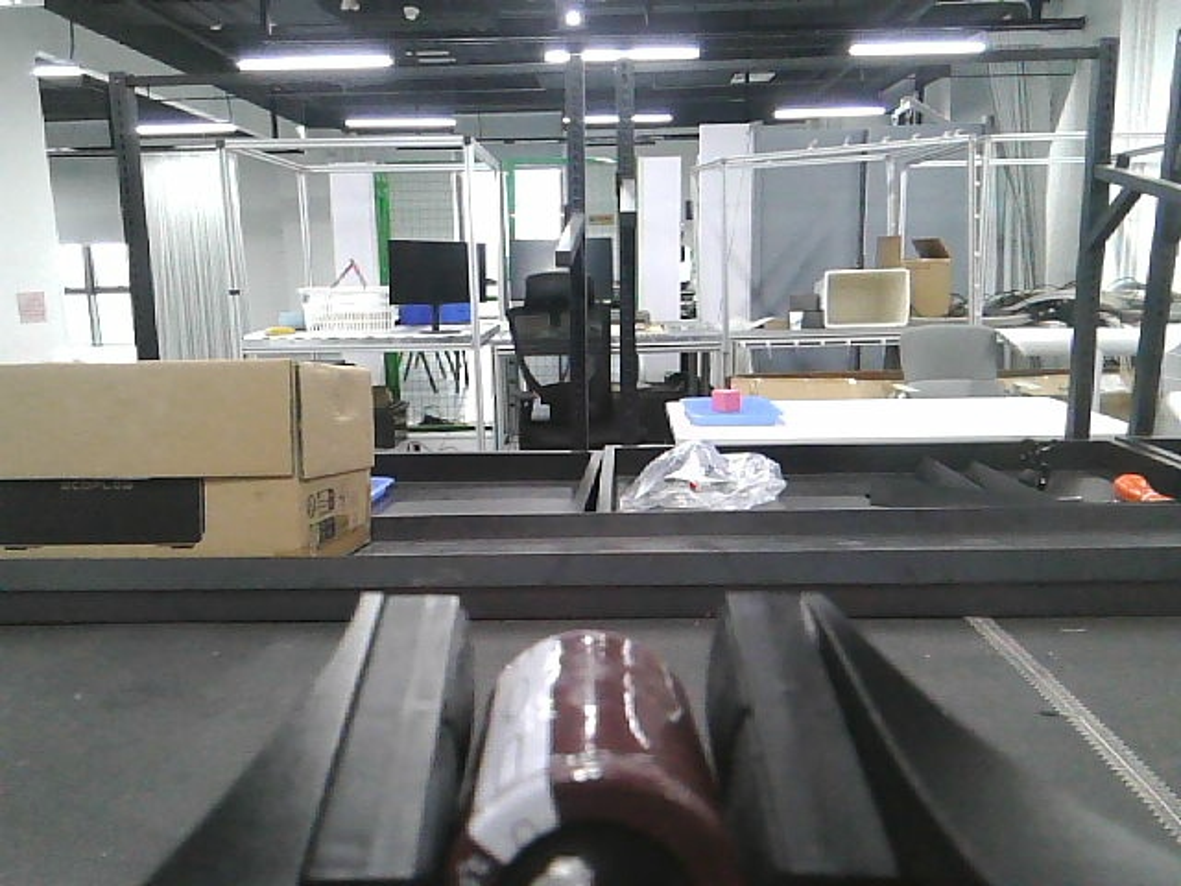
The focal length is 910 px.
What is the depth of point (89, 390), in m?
1.011
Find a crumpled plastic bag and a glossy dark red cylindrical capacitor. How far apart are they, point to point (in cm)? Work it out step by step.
Crumpled plastic bag: at (702, 478), depth ≈ 158.5 cm
Glossy dark red cylindrical capacitor: at (593, 759), depth ≈ 8.3 cm
Offset in the image plane ≈ 21.4 cm
Depth offset = 158.5 − 8.3 = 150.2 cm
Distance = √(offset in the image plane² + depth offset²) = √(21.4² + 150.2²) = 151.7 cm
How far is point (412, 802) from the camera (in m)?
0.075
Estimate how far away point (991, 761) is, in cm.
7.7
